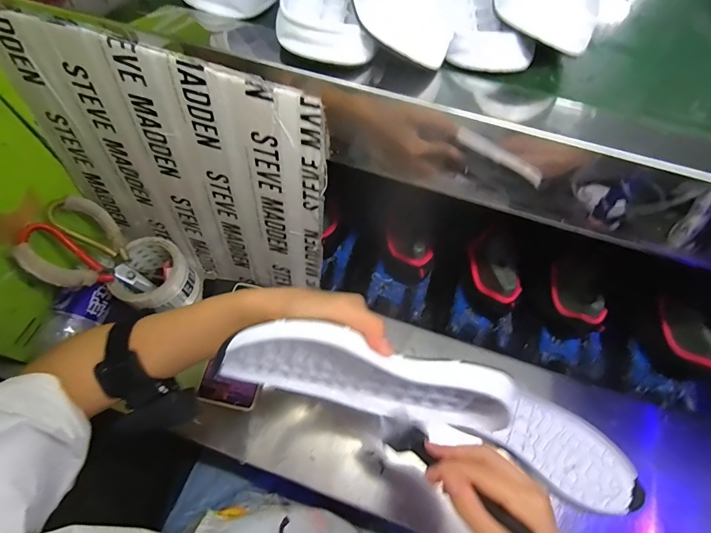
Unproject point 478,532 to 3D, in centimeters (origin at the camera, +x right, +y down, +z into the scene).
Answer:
(9.2, 19.9, 28.1)

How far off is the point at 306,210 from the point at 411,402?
221 mm

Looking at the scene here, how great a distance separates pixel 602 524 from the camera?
1.472 ft

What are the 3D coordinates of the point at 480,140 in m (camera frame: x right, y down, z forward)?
(0.151, -0.153, 0.456)

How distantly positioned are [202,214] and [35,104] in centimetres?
20.4

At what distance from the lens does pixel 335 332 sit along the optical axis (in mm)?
297

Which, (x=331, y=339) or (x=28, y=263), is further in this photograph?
(x=28, y=263)

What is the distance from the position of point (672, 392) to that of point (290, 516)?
56.9cm

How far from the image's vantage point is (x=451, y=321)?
60.4 cm

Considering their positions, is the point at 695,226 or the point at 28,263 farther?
the point at 695,226

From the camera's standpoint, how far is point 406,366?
0.315m

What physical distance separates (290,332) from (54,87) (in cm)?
34.9

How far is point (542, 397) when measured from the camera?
51.4 centimetres

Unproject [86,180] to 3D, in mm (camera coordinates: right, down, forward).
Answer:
(-346, -110, 483)

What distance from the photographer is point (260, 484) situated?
56.9cm

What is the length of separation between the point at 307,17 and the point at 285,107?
67 millimetres

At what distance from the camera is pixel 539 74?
0.305 m

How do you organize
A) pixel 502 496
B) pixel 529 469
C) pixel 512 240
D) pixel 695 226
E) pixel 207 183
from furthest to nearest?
pixel 695 226
pixel 512 240
pixel 529 469
pixel 207 183
pixel 502 496

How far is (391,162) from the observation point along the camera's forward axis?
0.457 meters

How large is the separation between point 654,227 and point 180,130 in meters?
0.729

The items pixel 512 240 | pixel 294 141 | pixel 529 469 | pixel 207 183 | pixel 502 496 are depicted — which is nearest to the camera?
pixel 502 496

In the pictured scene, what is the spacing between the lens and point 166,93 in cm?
33.8

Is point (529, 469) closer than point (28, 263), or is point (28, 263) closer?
point (28, 263)
